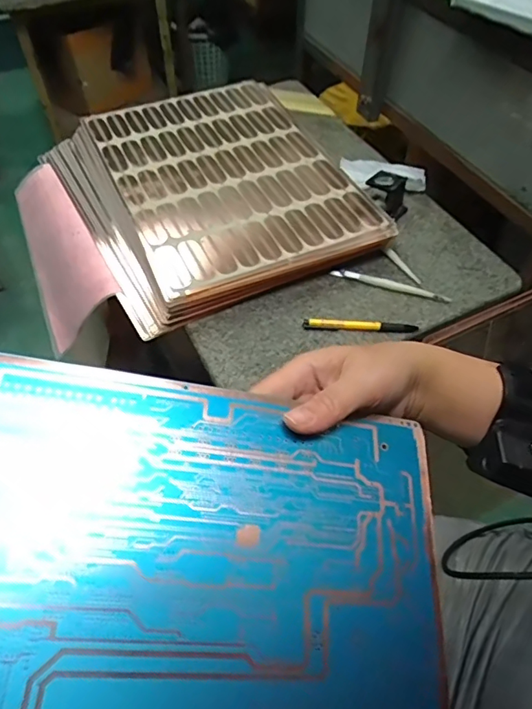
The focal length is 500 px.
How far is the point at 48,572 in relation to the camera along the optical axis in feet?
0.74

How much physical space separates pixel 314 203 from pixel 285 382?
1.394 ft

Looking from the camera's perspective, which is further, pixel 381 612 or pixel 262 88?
pixel 262 88

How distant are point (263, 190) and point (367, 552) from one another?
1.733 feet

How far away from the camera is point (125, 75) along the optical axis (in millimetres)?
1490

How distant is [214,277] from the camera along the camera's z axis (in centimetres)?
57.5

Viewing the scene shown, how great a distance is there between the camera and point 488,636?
0.40 meters

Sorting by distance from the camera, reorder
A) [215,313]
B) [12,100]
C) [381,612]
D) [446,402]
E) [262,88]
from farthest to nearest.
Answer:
1. [12,100]
2. [262,88]
3. [215,313]
4. [446,402]
5. [381,612]

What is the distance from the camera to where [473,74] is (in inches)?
23.40

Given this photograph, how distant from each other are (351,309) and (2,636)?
48.1 centimetres

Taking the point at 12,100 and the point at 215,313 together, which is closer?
the point at 215,313

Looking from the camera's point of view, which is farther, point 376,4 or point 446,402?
point 376,4

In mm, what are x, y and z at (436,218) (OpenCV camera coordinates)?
(242, -193, 712)

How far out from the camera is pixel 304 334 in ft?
1.92

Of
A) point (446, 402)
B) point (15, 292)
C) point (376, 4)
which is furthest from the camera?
point (15, 292)

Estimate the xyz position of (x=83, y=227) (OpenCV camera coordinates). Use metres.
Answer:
(-0.252, -0.176, 0.694)

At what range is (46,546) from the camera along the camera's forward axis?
22.8cm

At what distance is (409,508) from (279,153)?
589 millimetres

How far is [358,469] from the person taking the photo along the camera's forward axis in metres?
0.29

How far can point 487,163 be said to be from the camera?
0.64 metres

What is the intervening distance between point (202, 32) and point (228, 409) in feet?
6.08

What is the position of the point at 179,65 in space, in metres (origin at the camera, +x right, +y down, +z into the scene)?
(-0.275, -0.923, 1.599)

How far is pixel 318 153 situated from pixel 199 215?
21.6cm
